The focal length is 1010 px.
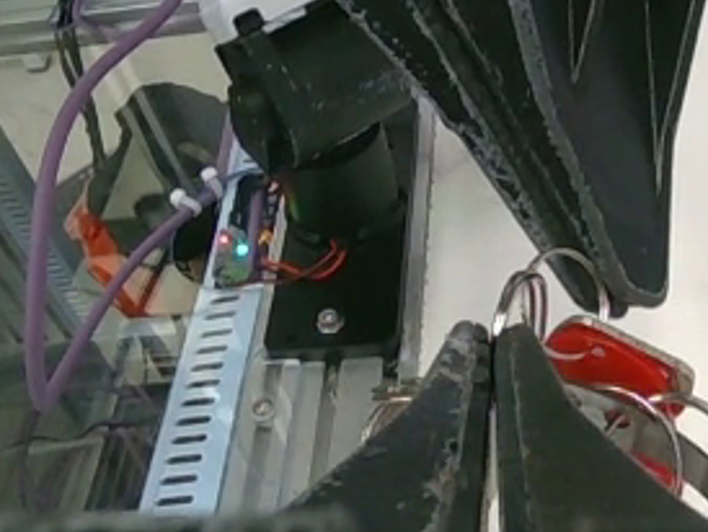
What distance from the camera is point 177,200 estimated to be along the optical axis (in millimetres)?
609

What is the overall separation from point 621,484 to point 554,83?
7.9cm

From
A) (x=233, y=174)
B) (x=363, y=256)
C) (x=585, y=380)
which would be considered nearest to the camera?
(x=585, y=380)

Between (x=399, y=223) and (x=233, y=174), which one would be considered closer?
(x=399, y=223)

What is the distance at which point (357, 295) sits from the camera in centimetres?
53.2

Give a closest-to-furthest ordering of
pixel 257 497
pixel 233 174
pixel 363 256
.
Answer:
pixel 257 497
pixel 363 256
pixel 233 174

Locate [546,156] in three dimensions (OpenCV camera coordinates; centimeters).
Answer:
(3.0, -1.7, 15.2)

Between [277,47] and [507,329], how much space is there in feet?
1.115

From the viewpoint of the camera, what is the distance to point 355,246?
1.823 feet

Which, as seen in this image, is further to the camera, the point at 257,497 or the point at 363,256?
the point at 363,256

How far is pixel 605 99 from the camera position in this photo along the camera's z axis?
0.517 feet

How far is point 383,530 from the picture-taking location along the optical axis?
77 millimetres

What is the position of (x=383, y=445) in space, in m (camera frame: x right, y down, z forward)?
(0.003, 0.017, 0.098)

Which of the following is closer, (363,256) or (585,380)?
(585,380)

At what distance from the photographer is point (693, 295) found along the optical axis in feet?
1.597

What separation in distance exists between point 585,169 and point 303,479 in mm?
348

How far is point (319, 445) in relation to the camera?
1.591 ft

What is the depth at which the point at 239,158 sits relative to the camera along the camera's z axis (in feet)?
2.098

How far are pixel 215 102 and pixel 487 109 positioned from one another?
0.621 metres

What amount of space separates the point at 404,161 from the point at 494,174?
430 millimetres

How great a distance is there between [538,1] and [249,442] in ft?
1.228

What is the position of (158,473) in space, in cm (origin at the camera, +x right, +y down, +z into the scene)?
(-9.0, 9.8, 49.9)

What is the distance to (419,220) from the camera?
564mm
